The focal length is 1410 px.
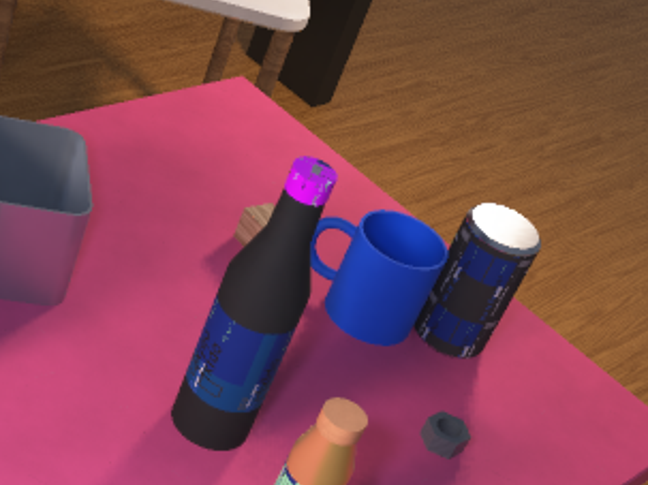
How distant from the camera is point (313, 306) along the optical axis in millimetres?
1193

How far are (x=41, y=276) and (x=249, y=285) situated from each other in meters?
0.20

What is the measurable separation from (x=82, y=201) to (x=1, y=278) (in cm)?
8.6

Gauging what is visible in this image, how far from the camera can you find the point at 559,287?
8.346ft

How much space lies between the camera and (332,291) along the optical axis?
118.8 cm

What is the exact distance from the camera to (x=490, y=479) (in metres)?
1.09

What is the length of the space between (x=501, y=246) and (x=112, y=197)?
337 millimetres

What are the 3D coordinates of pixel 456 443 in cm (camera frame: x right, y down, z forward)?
(10.2, 15.5, 108.6)

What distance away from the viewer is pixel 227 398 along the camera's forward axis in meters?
0.98

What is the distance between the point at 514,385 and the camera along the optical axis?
47.37 inches

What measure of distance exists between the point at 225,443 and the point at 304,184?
220mm

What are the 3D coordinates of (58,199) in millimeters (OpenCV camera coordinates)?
(-217, -35, 1146)

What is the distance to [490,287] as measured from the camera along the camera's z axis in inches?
45.51

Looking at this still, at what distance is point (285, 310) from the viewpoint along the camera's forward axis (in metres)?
0.94
